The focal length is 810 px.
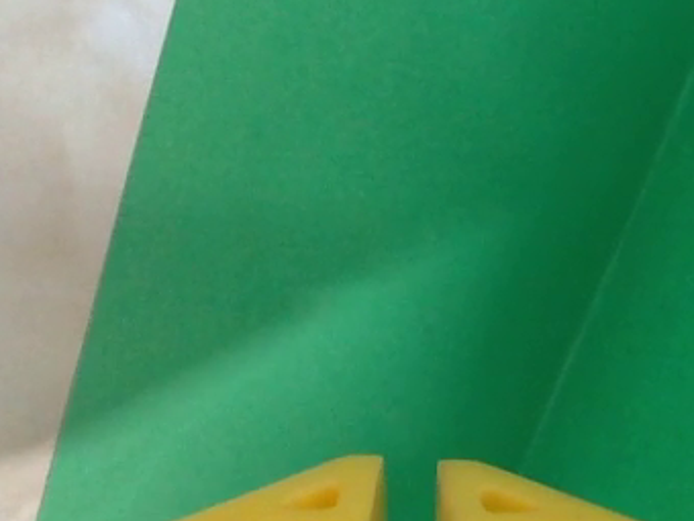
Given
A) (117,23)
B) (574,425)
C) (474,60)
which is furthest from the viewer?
(574,425)

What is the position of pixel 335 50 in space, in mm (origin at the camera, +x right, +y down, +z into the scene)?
(-1, -26, 97)

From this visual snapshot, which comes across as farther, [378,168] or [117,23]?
[378,168]

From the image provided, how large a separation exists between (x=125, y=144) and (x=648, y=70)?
8.0 centimetres

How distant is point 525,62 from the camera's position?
0.364ft

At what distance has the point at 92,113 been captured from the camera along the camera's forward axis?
85 mm

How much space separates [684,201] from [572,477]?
48 millimetres

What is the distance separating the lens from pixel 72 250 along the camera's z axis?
0.300 feet

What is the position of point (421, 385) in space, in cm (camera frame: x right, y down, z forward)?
(1.2, 1.9, 12.8)

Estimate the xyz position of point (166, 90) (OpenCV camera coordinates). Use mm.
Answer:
(-20, -19, 88)

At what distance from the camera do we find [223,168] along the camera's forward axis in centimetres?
9.7

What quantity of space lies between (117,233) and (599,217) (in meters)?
0.076

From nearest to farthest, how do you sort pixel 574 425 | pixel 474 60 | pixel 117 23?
1. pixel 117 23
2. pixel 474 60
3. pixel 574 425

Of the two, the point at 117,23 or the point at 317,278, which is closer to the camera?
the point at 117,23

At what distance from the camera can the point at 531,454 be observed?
14.2cm

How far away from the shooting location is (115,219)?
92 millimetres

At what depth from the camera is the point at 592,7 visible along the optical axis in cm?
11.2

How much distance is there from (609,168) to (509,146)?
0.021m

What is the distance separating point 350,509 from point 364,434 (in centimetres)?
4.8

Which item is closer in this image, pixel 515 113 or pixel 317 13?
pixel 317 13

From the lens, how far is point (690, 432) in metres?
0.107

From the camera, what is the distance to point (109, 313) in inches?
3.84
